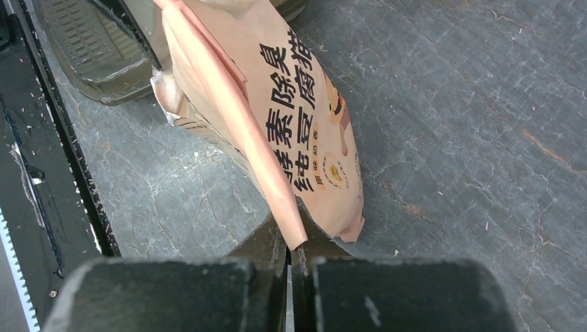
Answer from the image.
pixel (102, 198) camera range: 0.420 m
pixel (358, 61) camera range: 0.410 m
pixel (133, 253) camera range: 0.404 m
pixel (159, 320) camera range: 0.030 m
